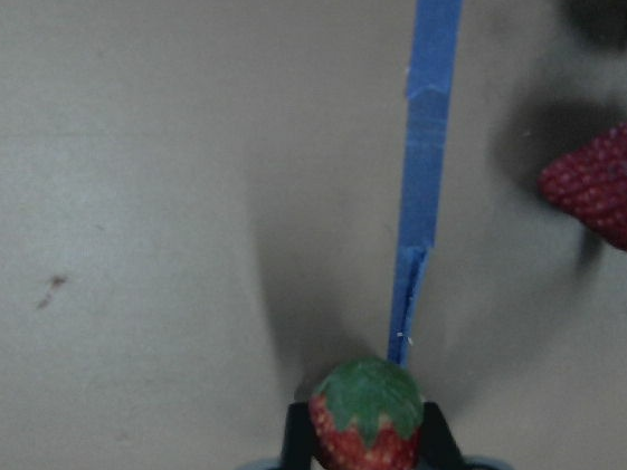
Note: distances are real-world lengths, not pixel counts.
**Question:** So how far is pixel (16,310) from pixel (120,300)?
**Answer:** 2.7 centimetres

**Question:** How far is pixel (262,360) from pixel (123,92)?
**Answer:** 7.8 centimetres

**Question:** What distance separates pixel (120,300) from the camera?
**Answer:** 13.6 centimetres

